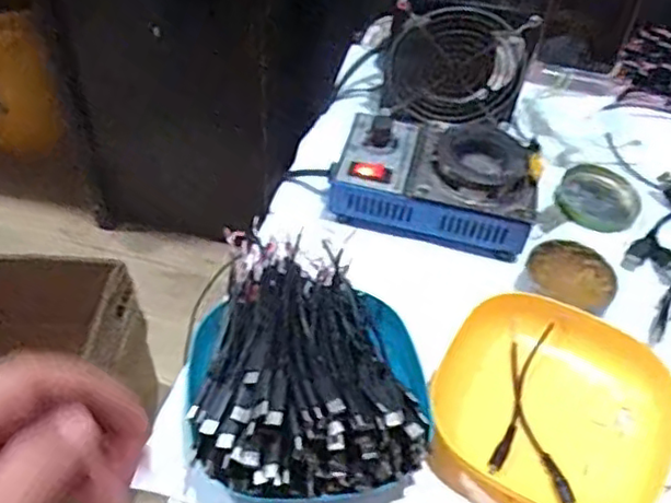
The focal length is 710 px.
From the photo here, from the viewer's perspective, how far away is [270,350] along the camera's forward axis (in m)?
0.38

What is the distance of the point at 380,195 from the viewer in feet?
1.70

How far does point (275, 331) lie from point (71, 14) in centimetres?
72.5

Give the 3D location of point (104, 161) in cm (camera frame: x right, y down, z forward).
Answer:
(-38.5, -15.0, 117.7)

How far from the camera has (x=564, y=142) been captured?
61.2 centimetres

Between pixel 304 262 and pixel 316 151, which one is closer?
pixel 304 262

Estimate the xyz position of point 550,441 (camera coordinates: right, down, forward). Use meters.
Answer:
(0.130, 0.115, 0.429)

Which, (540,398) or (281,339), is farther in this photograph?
(540,398)

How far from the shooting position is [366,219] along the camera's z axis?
21.09 inches

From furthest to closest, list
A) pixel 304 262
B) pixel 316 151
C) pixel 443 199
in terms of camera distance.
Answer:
pixel 316 151, pixel 443 199, pixel 304 262

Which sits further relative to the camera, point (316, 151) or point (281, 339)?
point (316, 151)

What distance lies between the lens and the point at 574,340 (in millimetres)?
467

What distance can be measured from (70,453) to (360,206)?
1.035 ft

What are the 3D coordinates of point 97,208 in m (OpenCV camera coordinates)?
(-0.411, -0.075, 1.223)

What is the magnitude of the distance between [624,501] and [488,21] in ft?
1.22

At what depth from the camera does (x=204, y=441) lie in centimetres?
36.9

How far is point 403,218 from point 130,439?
29.4 centimetres

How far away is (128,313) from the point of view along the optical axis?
32.64 inches

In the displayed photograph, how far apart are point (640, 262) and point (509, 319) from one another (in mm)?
138

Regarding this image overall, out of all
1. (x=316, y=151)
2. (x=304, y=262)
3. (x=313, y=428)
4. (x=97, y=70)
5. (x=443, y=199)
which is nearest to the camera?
(x=313, y=428)

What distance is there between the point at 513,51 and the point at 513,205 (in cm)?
14.7

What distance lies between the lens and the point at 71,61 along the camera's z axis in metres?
1.03

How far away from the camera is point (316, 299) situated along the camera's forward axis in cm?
41.8
